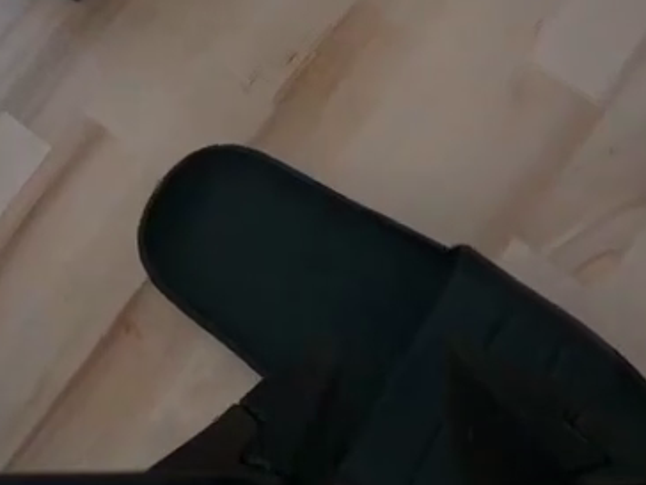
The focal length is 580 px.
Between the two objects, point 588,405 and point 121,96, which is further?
point 121,96

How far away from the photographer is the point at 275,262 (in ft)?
0.867

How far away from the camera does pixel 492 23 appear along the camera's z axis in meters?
0.302

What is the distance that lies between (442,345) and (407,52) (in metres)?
0.167

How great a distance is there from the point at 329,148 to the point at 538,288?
12.7 cm

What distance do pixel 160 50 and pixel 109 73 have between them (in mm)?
33

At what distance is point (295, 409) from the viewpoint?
0.073m

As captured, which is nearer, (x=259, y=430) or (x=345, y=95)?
(x=259, y=430)

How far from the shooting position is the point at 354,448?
0.209 meters

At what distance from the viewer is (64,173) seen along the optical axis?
32.6 centimetres

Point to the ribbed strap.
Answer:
[494,365]

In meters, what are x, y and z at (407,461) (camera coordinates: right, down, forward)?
(0.031, 0.081, 0.208)

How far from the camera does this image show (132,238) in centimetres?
31.2

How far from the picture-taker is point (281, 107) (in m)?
0.312

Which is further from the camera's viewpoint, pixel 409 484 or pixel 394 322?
pixel 394 322

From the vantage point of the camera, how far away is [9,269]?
1.052 feet

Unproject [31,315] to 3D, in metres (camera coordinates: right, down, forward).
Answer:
(-0.159, 0.040, 0.314)

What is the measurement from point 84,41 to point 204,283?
175 millimetres
